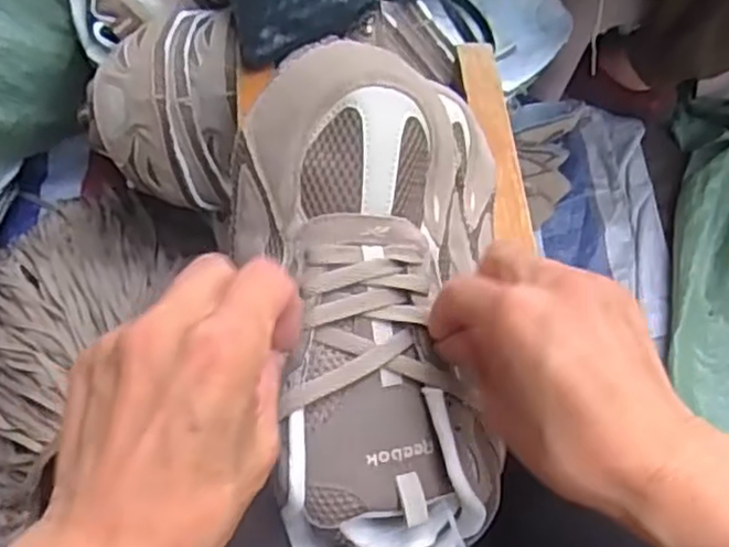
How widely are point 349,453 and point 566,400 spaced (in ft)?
0.36

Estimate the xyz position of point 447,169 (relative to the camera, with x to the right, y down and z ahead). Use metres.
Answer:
(0.041, -0.051, 0.379)

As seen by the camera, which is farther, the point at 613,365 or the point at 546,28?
the point at 546,28

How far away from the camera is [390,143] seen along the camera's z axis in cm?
34.3

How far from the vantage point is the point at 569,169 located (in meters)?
1.00

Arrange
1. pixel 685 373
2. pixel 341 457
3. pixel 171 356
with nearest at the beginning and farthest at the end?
1. pixel 171 356
2. pixel 341 457
3. pixel 685 373

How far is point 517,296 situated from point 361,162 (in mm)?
105

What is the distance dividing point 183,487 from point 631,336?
16.4 centimetres

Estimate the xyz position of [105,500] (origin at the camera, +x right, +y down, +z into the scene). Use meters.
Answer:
(-0.078, 0.069, 0.241)

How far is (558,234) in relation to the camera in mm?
954

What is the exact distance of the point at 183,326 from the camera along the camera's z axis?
0.839 feet

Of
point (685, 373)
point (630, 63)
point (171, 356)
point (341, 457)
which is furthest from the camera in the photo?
point (630, 63)

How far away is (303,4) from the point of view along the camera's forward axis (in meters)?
0.67

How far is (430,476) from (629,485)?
0.361ft

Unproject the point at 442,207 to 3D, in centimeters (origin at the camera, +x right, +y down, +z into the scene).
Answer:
(3.9, -3.2, 37.9)

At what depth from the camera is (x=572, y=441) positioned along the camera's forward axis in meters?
0.26

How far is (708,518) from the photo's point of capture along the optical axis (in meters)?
0.24

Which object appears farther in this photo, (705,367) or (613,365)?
(705,367)

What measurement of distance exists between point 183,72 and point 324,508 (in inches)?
19.33

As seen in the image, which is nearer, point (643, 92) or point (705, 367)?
point (705, 367)

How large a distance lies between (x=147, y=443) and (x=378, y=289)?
13.2cm

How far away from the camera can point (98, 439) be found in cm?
25.0

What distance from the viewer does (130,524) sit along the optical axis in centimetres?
23.5
